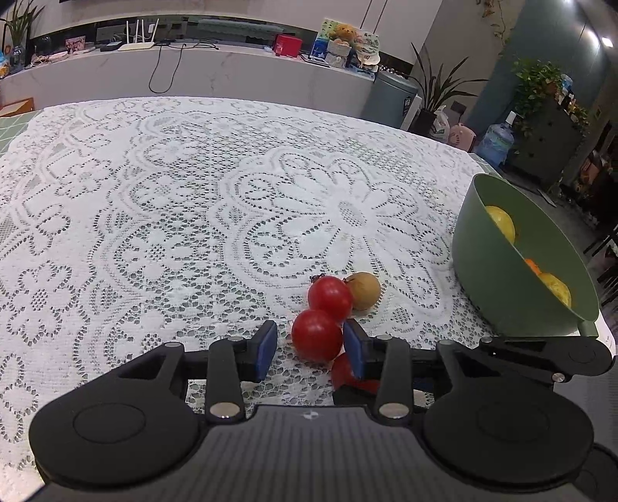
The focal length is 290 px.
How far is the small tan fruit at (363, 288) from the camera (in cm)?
19.6
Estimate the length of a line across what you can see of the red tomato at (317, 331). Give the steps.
Actual size ≈ 2.9 cm
Edges: (313, 361), (320, 310)
Apparent size = √((320 - 313)² + (361 - 310)²) = 51 px
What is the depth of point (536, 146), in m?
2.061
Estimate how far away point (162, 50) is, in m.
1.042
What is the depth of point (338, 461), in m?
0.044
